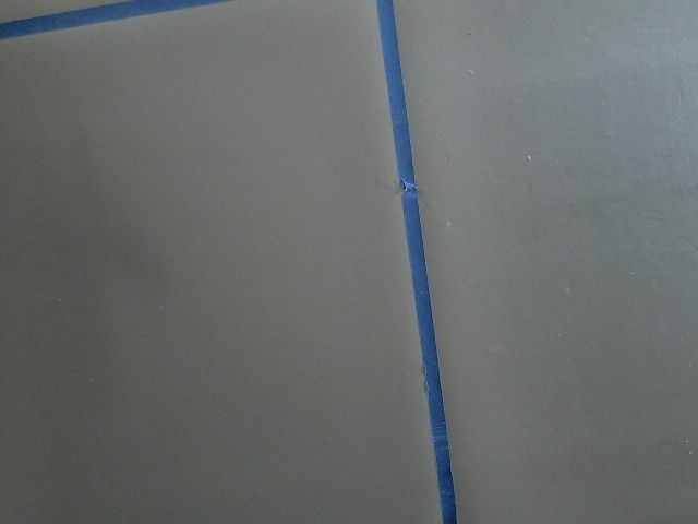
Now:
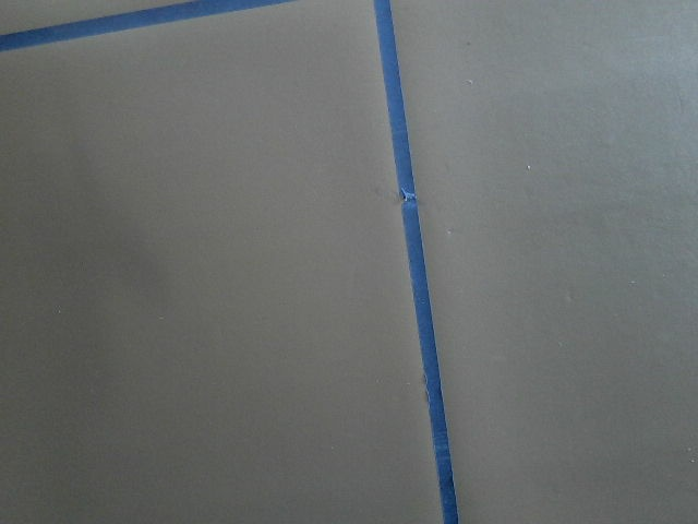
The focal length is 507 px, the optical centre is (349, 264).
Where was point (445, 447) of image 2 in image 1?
[444, 437]
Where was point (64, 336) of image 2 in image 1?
[64, 325]
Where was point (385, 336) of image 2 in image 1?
[384, 327]
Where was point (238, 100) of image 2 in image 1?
[238, 90]
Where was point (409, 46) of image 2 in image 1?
[410, 36]
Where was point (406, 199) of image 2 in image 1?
[406, 189]
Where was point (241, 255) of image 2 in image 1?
[241, 245]
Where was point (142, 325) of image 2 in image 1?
[141, 315]
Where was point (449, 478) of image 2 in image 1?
[448, 469]
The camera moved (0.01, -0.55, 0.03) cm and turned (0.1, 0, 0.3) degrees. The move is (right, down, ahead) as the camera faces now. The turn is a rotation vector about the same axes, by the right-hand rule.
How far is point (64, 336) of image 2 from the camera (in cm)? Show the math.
Match in image 1: (64, 325)
Lens distortion: small
Without the rotation = (64, 325) rotated by (-0.1, 0, -0.3) degrees = (64, 327)
Disparity in y = 327 − 336 = -9 px, too small to triangulate
Depth ≈ 33.4 cm
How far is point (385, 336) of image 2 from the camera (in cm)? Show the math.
Match in image 1: (384, 327)
Lens distortion: small
Without the rotation = (384, 327) rotated by (-0.1, 0, -0.3) degrees = (384, 328)
Disparity in y = 328 − 336 = -8 px, too small to triangulate
Depth ≈ 32.9 cm
